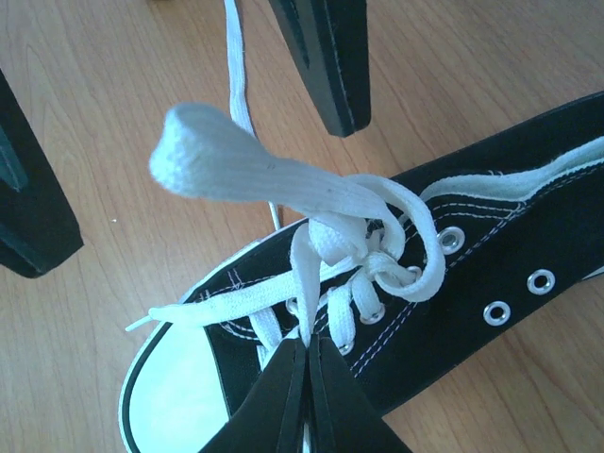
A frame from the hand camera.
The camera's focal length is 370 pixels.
**How far away does pixel (58, 141) sit from the point where this was shot? Reply in plain English.**
Pixel (58, 141) sits about 0.252 m away.

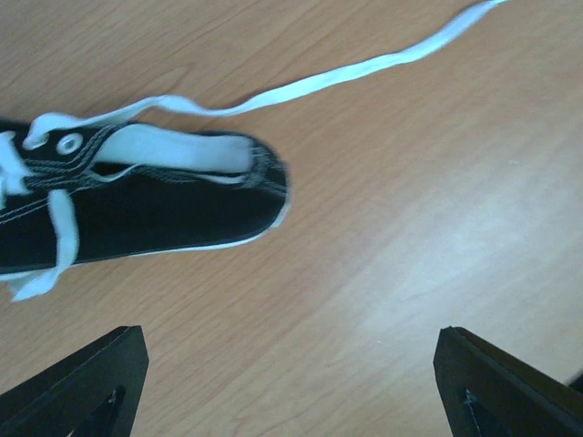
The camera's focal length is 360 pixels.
**How far away does pixel (564, 96) sit from the point where this was shot? Reply in plain English.**
Pixel (564, 96) sits about 0.238 m away.

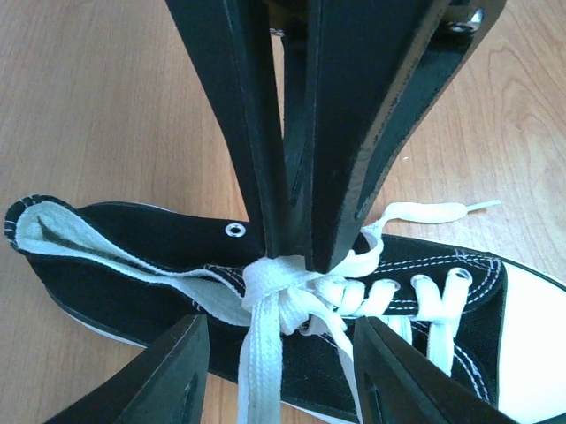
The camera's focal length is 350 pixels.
**How far away does pixel (133, 369) sit from the point where this was shot? Reply in plain English.**
Pixel (133, 369) sits about 0.065 m away.

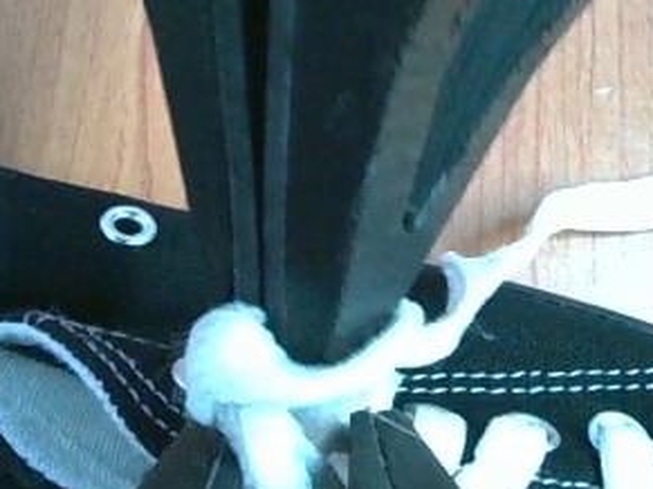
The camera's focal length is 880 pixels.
**How far away does pixel (555, 463) sit from the point where this was shot? Reply in plain English.**
Pixel (555, 463) sits about 0.129 m away.

